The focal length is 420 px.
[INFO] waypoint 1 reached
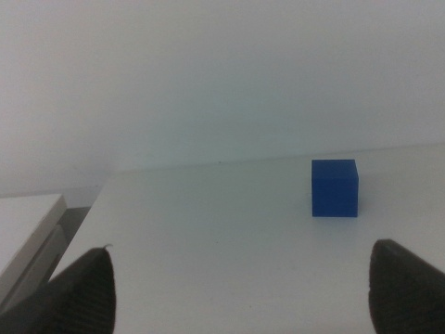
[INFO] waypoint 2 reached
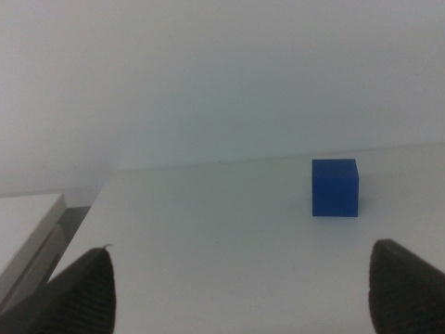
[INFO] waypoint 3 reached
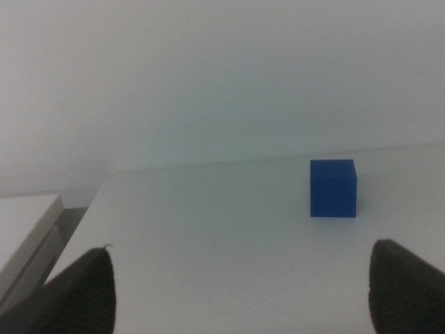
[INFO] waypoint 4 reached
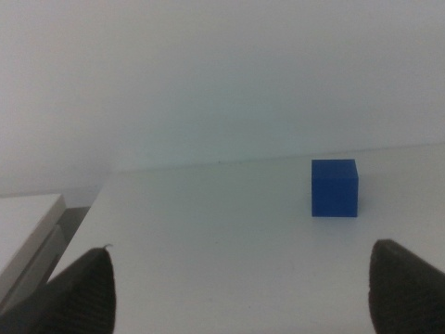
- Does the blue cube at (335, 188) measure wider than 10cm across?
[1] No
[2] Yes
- 1
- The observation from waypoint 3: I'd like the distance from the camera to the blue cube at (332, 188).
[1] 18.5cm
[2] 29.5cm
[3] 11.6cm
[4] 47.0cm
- 4
